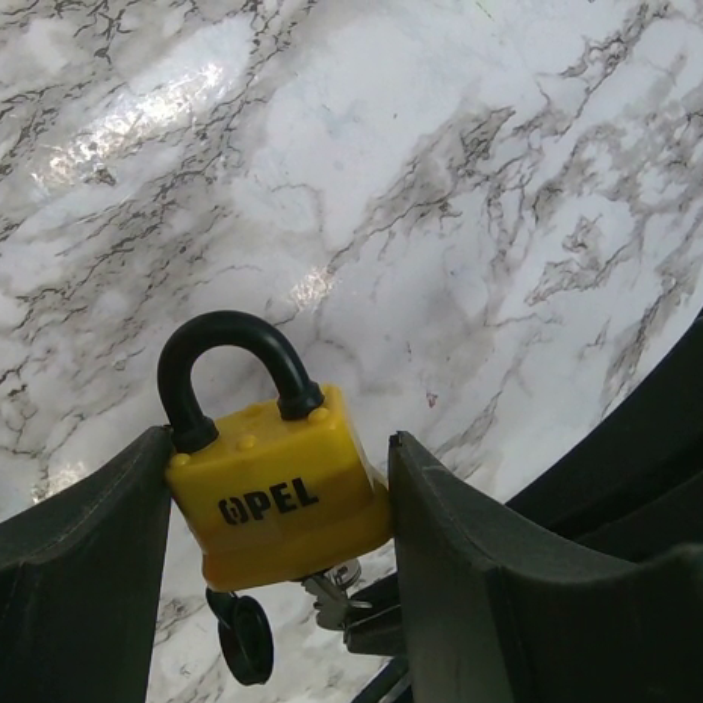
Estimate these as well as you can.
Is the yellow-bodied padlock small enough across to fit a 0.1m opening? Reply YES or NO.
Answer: YES
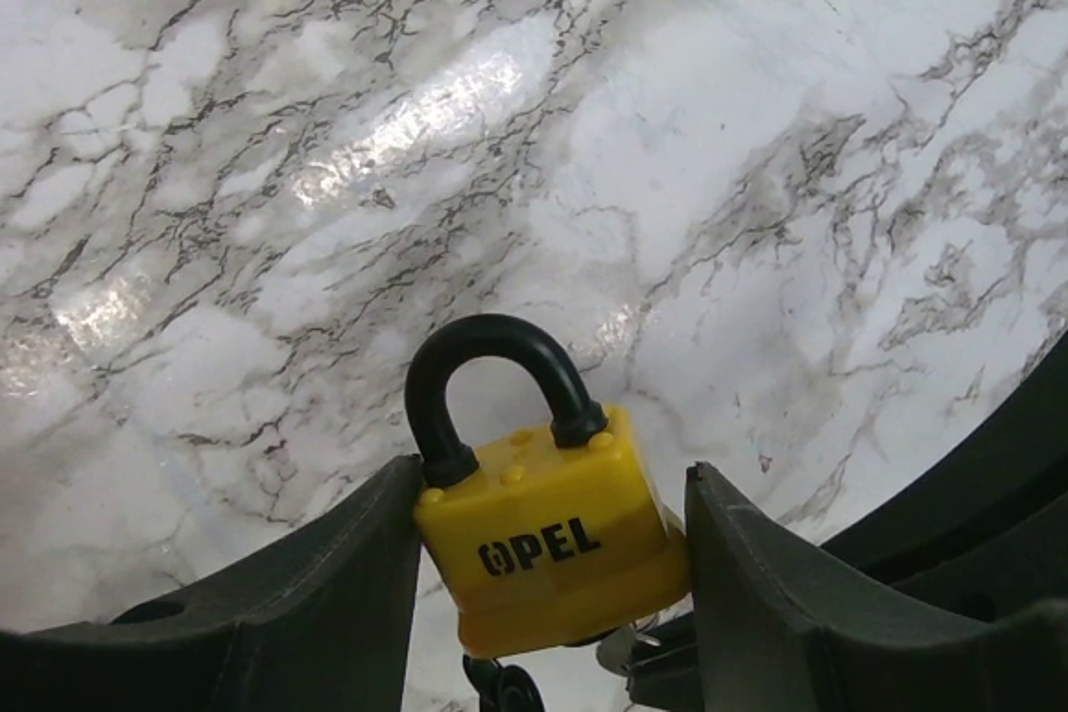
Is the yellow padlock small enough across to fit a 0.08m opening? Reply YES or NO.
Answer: YES
